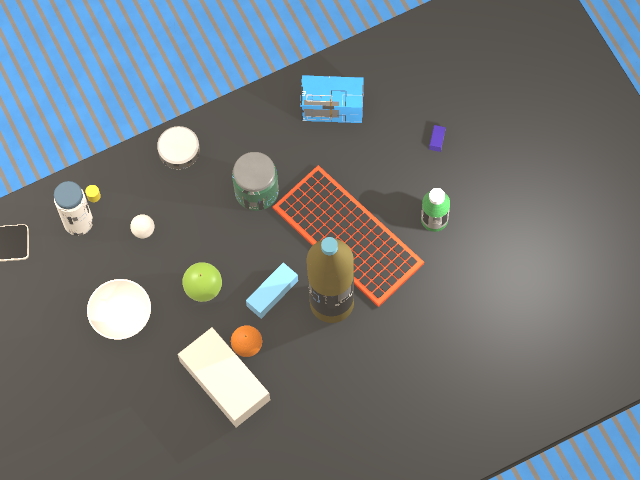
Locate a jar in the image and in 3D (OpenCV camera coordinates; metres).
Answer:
[255, 181], at (-0.128, -0.116, 3.625)

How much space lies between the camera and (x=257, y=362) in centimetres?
359.9

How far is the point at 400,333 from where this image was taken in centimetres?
361.5

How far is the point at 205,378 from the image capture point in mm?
3538

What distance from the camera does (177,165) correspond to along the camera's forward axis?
3.733m

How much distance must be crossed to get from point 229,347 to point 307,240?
0.286 metres

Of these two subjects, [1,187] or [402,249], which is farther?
[1,187]

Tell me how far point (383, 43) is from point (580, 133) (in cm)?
45.5

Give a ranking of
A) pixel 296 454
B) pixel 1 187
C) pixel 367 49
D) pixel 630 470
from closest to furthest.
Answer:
1. pixel 296 454
2. pixel 367 49
3. pixel 630 470
4. pixel 1 187

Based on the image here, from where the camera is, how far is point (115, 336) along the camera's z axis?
11.824 feet

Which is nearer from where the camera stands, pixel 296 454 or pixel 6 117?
pixel 296 454

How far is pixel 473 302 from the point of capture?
3636mm

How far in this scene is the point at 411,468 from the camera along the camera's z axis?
11.527 feet

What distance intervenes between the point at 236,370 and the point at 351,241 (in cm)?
35.9

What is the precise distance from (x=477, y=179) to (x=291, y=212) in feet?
1.267

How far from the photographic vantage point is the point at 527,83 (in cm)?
381.1

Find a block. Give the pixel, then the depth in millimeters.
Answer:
(437, 138), 3742 millimeters

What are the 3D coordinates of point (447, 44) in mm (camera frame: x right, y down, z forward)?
(268, -411, 3849)

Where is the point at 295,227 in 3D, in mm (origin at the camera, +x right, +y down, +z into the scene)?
(-49, -25, 3689)
